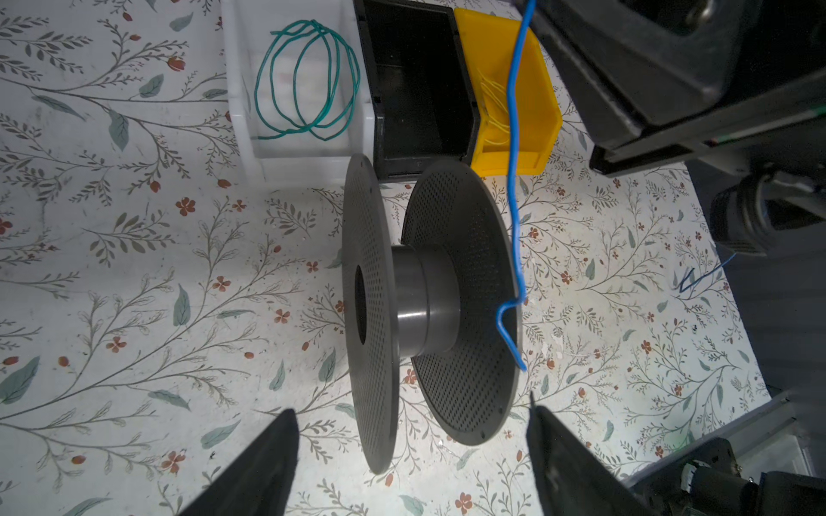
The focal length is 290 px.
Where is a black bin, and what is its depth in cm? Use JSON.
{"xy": [426, 108], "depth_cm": 39.4}
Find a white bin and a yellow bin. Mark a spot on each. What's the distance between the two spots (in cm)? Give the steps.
White bin: pixel (297, 160), depth: about 28.0 cm
Yellow bin: pixel (486, 33), depth: about 37.5 cm
Offset across the image: about 27.7 cm
Depth offset = 37.5 - 28.0 = 9.5 cm
Distance = sqrt(offset across the image^2 + depth offset^2) = sqrt(27.7^2 + 9.5^2) = 29.3 cm
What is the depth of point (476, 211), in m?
0.164
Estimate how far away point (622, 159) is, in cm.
14.8
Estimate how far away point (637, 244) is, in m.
0.475
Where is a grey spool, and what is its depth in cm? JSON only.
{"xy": [426, 291], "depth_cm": 17.7}
